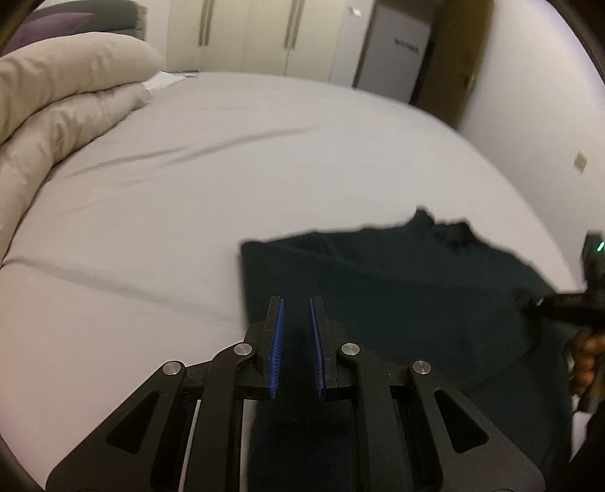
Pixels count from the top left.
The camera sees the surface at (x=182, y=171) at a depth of 289 mm.
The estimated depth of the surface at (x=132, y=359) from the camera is 126 mm.
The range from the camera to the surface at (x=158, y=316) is 155 mm.
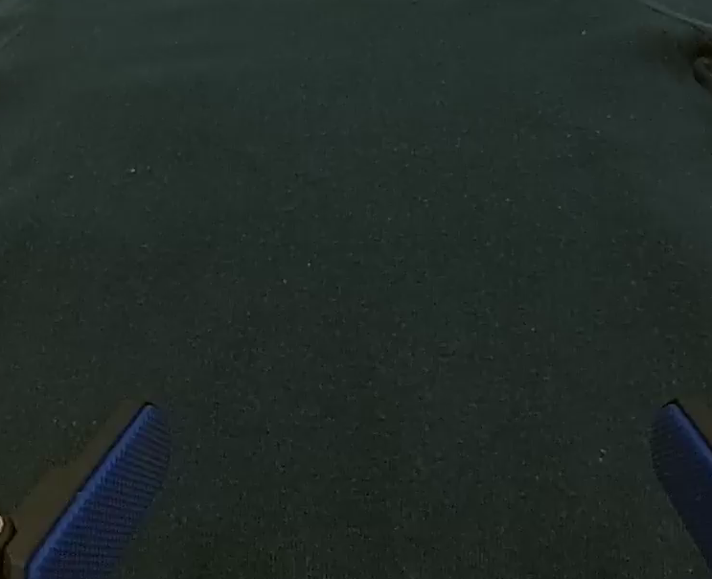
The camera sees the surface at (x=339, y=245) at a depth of 229 mm.
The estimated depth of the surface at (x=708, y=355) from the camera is 185 mm.
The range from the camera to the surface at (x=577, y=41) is 267 mm.
